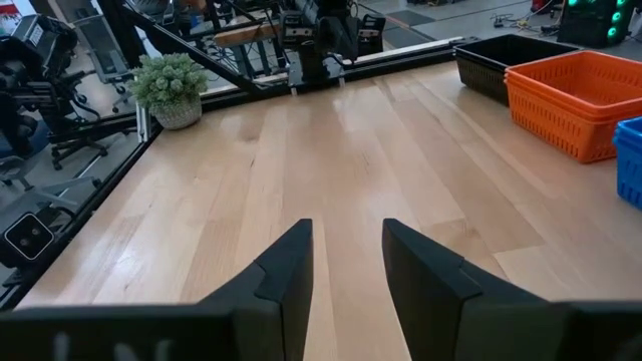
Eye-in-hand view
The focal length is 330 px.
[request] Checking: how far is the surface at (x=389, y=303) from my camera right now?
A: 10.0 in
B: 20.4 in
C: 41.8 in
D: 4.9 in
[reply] A
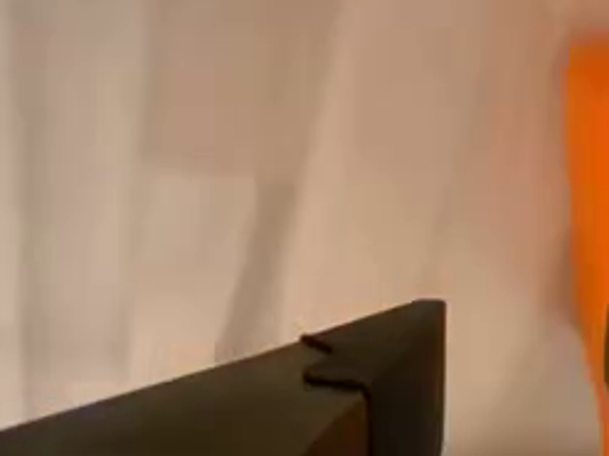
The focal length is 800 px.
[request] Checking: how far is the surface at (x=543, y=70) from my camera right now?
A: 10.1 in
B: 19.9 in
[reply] A
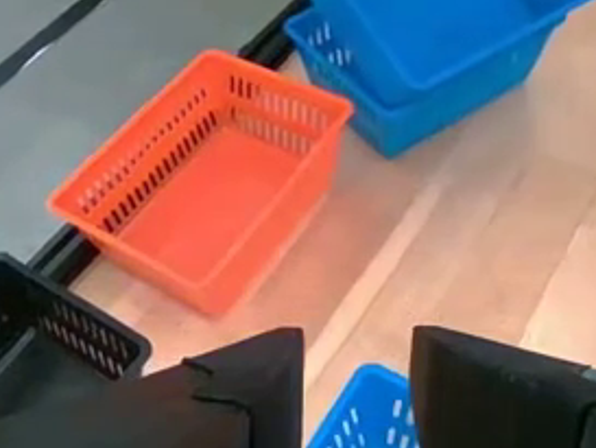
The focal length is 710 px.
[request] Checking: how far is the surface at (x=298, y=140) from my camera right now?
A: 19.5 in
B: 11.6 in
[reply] A
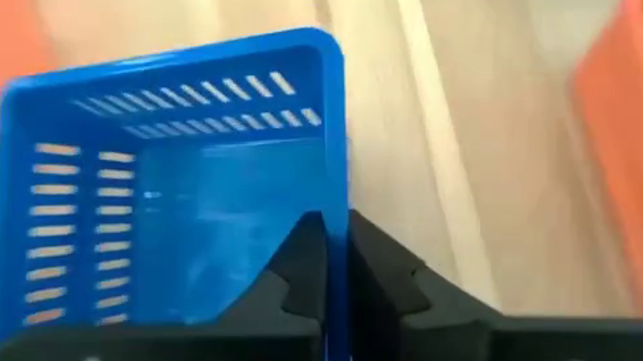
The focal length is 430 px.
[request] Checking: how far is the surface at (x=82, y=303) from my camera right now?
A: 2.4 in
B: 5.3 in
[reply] B
